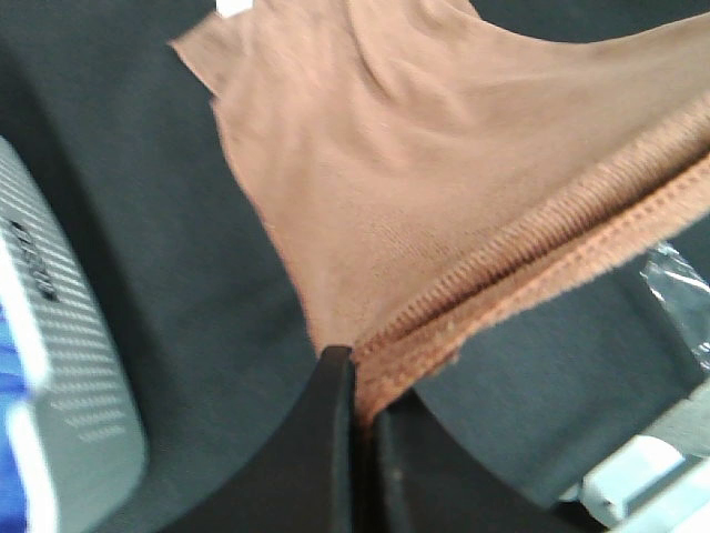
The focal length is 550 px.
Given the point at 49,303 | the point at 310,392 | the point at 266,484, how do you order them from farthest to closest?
the point at 49,303
the point at 310,392
the point at 266,484

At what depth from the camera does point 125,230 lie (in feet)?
1.501

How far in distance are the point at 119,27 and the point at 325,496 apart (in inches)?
20.88

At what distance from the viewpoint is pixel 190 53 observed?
494 mm

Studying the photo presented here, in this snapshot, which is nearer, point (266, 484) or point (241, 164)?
point (266, 484)

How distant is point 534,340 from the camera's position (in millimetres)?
436

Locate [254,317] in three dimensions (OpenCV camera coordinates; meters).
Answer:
(-0.080, 0.061, 0.447)

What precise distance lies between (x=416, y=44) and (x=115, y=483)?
0.406 meters

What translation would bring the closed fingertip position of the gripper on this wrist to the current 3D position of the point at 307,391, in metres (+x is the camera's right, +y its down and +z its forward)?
(-0.008, -0.006, -0.026)

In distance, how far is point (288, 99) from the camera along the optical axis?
0.485m

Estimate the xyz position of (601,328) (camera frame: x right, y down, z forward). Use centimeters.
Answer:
(19.8, 6.8, 44.0)

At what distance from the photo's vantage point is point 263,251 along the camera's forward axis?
459 mm

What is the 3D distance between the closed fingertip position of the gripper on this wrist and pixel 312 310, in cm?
30.8

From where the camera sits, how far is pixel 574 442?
419 millimetres

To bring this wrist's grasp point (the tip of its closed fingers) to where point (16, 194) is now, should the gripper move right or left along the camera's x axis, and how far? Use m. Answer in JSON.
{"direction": "left", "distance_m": 0.207}

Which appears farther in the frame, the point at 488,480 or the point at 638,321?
the point at 638,321

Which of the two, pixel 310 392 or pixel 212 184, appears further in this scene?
pixel 212 184

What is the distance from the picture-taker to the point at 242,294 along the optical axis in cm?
45.0

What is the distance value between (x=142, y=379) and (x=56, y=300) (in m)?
0.129

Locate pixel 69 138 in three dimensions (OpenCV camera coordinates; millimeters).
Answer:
(-243, -89, 473)

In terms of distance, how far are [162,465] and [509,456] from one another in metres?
0.263

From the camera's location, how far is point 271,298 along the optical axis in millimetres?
451

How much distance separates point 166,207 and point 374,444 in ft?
1.364

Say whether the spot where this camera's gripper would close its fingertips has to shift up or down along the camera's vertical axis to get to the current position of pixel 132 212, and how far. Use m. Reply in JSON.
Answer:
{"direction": "up", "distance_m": 0.057}

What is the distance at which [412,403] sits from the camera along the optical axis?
0.300 ft

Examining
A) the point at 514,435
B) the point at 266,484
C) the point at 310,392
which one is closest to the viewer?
the point at 266,484

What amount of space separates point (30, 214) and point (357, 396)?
32.4 cm
